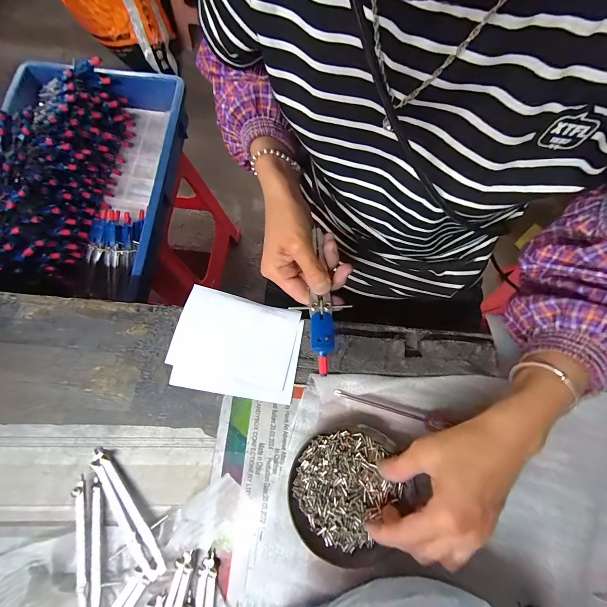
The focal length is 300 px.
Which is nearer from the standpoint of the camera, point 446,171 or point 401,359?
point 446,171

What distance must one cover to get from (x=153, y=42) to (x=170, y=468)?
53.88 inches

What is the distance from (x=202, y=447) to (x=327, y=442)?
0.418ft

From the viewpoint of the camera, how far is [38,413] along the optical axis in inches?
11.80

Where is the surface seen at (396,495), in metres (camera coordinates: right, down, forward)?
(0.090, 0.185, 0.287)

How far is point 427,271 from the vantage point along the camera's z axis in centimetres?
38.9

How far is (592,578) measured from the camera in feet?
0.90

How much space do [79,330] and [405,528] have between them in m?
0.36

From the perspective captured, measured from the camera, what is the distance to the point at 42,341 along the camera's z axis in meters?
0.32

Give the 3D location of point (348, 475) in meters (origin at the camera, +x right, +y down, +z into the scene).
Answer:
(0.044, 0.166, 0.289)

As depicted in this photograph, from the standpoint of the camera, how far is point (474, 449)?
8.93 inches

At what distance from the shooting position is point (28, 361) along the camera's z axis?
313 mm

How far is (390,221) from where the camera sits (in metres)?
0.32

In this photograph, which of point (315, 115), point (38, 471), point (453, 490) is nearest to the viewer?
point (453, 490)

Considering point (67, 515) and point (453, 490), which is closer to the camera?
point (453, 490)

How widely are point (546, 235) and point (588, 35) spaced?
0.25 metres

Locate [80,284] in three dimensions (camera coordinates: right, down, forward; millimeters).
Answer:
(-355, -31, 475)

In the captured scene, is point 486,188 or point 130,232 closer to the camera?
point 486,188

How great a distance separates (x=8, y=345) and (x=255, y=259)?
0.75 m

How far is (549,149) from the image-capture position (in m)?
0.20

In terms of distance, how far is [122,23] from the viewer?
999 millimetres

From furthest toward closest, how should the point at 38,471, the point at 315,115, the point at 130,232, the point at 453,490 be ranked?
the point at 130,232, the point at 38,471, the point at 315,115, the point at 453,490

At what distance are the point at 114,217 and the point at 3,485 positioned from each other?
37.0 centimetres
